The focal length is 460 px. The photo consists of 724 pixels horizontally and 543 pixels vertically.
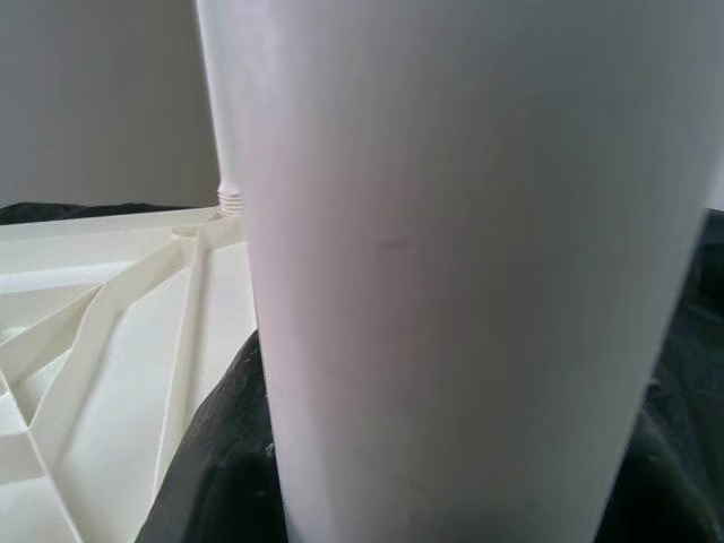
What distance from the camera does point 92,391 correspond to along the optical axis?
0.963 ft

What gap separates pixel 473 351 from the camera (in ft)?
0.163

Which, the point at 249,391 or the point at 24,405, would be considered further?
the point at 24,405

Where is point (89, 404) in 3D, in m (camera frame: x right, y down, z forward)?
(-0.168, 0.085, 0.283)

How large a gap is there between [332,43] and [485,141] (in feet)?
0.056

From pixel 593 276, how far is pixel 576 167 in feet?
0.039

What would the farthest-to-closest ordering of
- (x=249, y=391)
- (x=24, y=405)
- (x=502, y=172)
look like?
(x=24, y=405) → (x=249, y=391) → (x=502, y=172)

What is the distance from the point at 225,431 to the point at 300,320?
0.069 feet

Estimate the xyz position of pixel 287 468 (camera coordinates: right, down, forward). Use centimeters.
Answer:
(-0.9, 2.7, 6.1)

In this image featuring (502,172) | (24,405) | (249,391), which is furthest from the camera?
(24,405)

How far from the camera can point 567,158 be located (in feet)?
0.142

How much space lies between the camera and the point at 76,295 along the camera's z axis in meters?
0.383

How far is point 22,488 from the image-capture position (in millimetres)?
230

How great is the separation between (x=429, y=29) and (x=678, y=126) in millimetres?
27

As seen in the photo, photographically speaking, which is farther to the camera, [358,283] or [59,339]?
[59,339]

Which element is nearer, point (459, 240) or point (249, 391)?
point (459, 240)

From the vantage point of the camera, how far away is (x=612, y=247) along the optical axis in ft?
0.155

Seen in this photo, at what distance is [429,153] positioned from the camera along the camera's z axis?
4.3 cm

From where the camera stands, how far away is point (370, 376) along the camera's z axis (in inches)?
2.06

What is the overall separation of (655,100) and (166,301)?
0.403 meters

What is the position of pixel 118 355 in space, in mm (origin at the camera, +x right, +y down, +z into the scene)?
(-173, 63, 327)

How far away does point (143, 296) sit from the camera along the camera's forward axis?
0.401m
